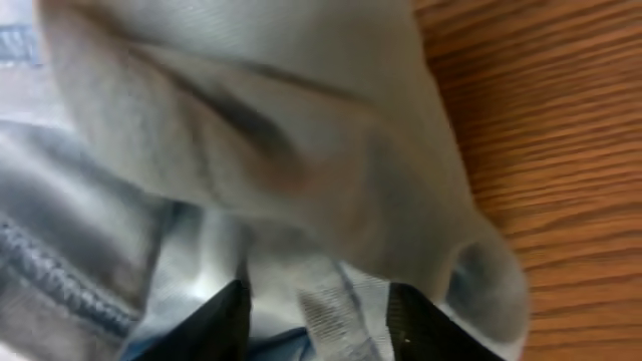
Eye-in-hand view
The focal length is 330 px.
the shirt at pixel [281, 119] distance from viewpoint = 81 mm.
point-to-point distance the shirt at pixel [281, 119]–the surface at [237, 222] = 35 mm.
the surface at [219, 91] depth (from camera) = 79 mm.
the surface at [521, 263] distance from lens = 109 mm.
